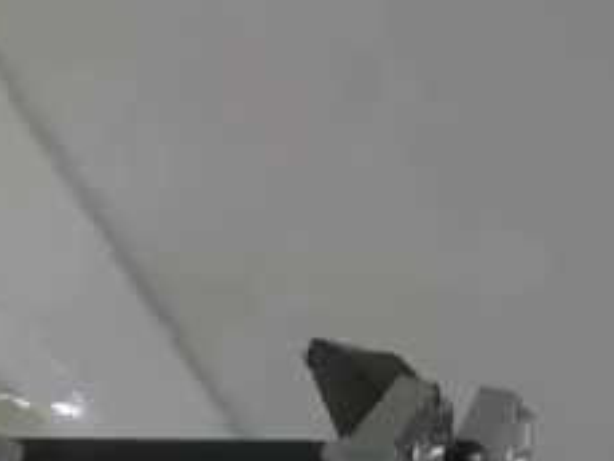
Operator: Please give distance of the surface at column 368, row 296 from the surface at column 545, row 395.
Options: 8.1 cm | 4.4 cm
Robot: 8.1 cm
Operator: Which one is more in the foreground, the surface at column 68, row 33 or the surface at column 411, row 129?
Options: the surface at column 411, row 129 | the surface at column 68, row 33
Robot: the surface at column 411, row 129
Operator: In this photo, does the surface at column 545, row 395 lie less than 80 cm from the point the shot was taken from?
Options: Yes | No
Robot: Yes
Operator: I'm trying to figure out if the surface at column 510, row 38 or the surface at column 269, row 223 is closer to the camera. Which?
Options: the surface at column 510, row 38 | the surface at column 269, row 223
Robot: the surface at column 510, row 38
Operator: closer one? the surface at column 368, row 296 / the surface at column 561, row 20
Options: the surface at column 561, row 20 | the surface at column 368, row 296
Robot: the surface at column 561, row 20
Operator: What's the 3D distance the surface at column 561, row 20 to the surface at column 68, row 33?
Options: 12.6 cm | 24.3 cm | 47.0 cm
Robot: 24.3 cm
